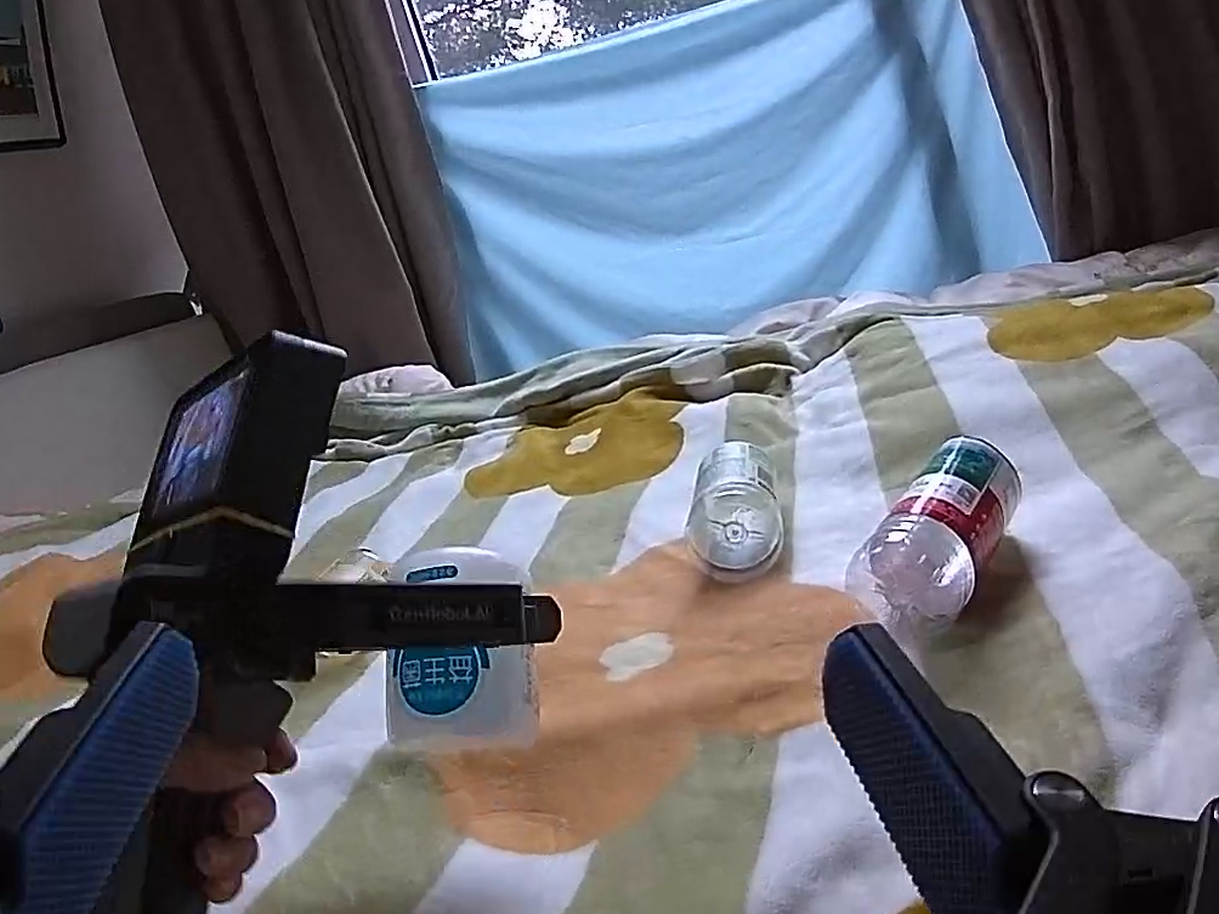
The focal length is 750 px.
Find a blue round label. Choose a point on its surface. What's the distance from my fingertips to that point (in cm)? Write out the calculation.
Where the fingertips would meet: pixel (510, 628), depth ≈ 12.9 cm
Blue round label: pixel (432, 679), depth ≈ 24.9 cm
Forward = object depth - fingertip depth = 24.9 - 12.9 = 12.0 cm
Right of the fingertips ≈ -2.6 cm
Down from the fingertips ≈ 5.3 cm
Straight-line distance = √(forward² + right² + down²) = √(12.0² + (-2.6)² + 5.3²) = 13.4 cm
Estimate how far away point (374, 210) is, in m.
1.244
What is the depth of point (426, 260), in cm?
132.6
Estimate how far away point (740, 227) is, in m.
1.215
